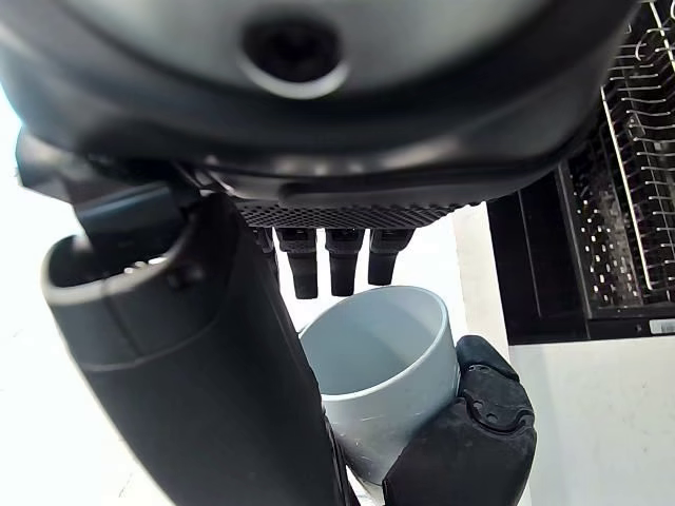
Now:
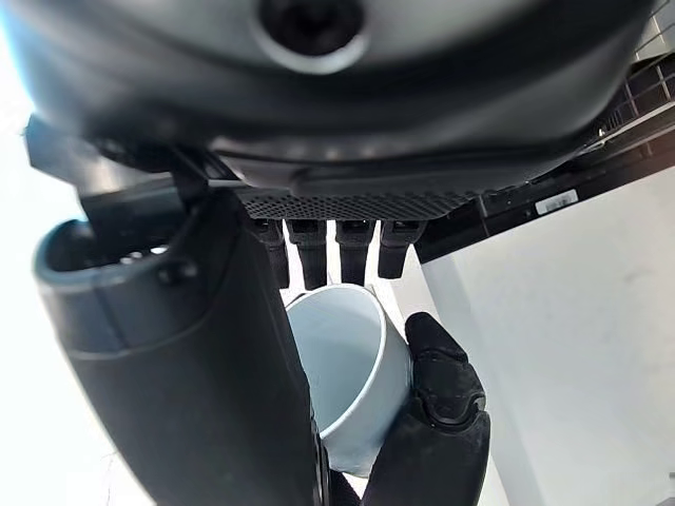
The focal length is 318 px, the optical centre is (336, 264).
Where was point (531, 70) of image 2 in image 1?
on the gripper
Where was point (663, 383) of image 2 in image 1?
out of view
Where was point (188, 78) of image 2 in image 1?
moved
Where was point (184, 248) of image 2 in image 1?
on the gripper
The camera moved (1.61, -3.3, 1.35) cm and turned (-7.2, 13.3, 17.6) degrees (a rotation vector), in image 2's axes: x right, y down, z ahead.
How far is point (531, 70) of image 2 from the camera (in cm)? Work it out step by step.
Same point in image 1: it moves with the camera, so can't triangulate
Estimated depth ≈ 4.5 cm
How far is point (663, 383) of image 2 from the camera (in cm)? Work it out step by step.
Same point in image 1: out of view, so can't triangulate
Estimated depth ≈ 39.6 cm
